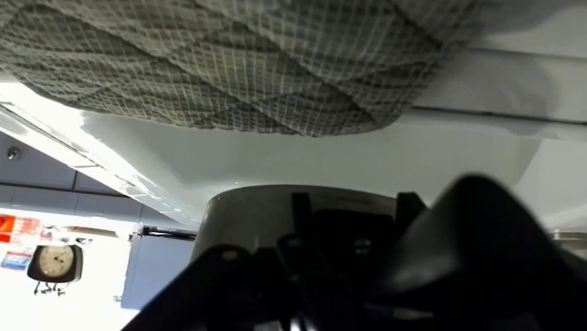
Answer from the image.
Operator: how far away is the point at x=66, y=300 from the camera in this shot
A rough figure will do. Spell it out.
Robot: One hundred fifty centimetres.
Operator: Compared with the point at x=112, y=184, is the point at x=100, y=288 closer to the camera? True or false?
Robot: False.
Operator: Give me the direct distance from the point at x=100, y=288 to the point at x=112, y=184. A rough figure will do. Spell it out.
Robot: One hundred sixteen centimetres.
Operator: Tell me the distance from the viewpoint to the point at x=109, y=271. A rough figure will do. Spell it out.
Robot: One hundred fifty-one centimetres.
